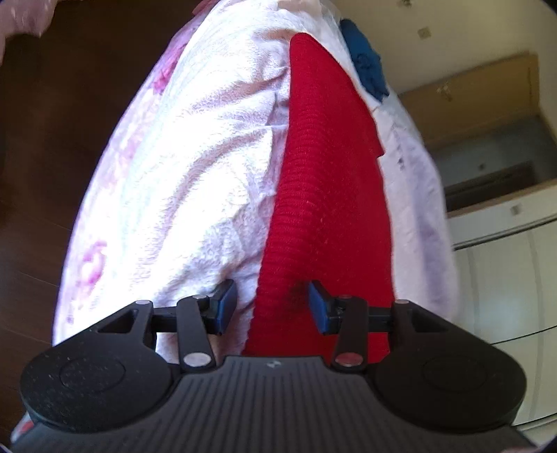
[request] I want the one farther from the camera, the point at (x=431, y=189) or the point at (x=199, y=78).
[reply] The point at (x=431, y=189).
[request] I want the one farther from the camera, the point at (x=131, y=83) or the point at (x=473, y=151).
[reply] The point at (x=473, y=151).
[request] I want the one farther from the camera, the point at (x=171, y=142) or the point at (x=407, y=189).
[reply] The point at (x=407, y=189).
